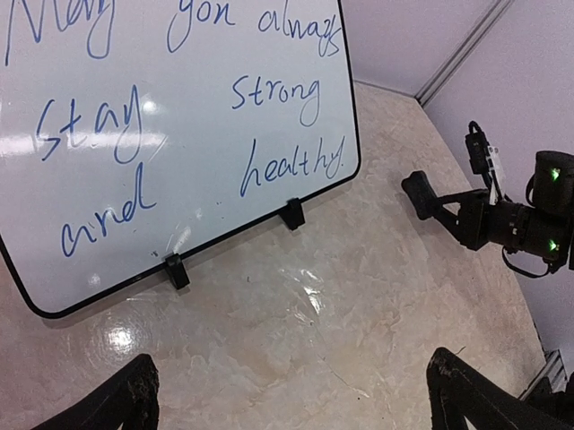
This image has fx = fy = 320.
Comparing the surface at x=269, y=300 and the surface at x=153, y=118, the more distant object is the surface at x=269, y=300.
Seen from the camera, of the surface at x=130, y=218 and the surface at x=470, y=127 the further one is the surface at x=470, y=127.
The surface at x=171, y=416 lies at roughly 22.0 cm from the camera.
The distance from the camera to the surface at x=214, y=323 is 28.0 cm.
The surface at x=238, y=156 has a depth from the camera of 29.7 cm.
